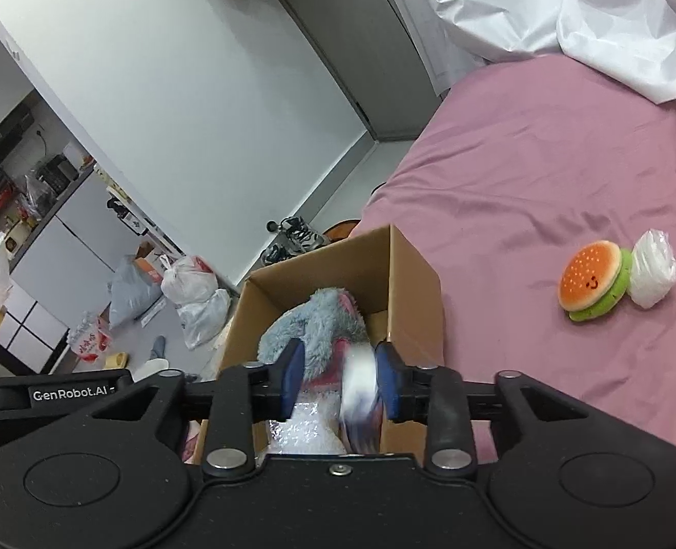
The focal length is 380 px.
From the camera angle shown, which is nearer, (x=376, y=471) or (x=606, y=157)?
(x=376, y=471)

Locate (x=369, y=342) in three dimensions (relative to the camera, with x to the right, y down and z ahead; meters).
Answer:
(0.026, 0.056, 0.313)

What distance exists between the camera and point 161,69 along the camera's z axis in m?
1.02

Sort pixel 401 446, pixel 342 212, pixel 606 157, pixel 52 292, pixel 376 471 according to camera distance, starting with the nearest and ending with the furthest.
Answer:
pixel 376 471 → pixel 401 446 → pixel 606 157 → pixel 342 212 → pixel 52 292

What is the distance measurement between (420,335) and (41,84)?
4.221ft

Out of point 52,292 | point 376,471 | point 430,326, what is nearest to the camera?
point 376,471

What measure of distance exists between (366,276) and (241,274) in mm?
1094

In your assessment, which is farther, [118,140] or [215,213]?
[215,213]

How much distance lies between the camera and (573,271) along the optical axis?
22.7 cm

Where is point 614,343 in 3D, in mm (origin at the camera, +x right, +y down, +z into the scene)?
(181, 48, 201)

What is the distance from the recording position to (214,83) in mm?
1148

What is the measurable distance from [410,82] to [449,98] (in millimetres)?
836

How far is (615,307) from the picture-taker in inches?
8.43

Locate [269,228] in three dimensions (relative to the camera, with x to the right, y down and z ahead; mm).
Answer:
(-250, -168, 1373)

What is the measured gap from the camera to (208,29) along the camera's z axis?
1.07m

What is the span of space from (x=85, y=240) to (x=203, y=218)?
122.0 cm

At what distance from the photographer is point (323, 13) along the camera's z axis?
1.19m

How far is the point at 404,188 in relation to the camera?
0.45 metres

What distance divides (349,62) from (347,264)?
1.32 meters

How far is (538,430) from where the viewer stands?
0.06 m

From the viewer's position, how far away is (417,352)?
227 mm

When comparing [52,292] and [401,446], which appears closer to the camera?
[401,446]

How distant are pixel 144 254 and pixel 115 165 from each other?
2.185 ft
